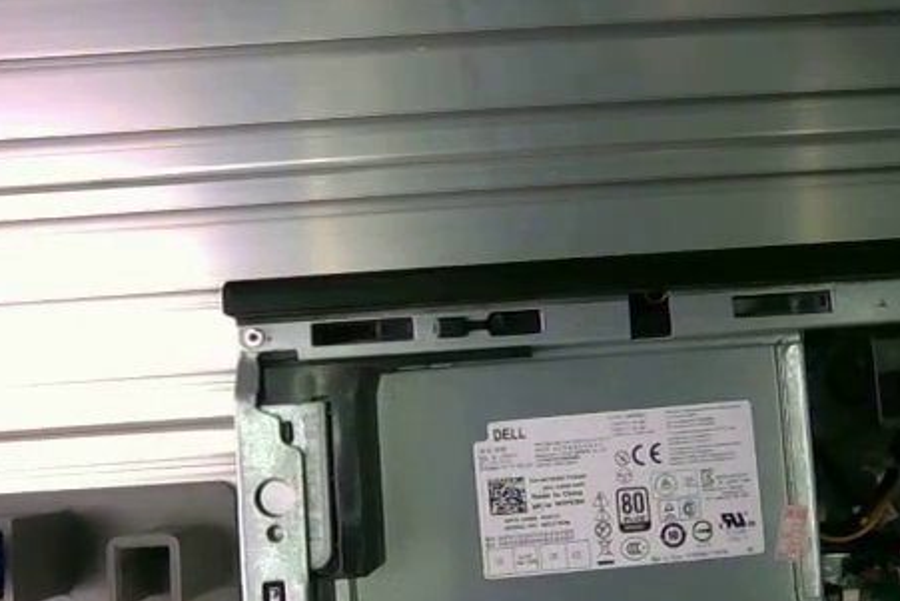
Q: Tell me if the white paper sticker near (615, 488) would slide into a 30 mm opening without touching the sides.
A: No.
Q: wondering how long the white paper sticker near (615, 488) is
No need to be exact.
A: 77 mm.
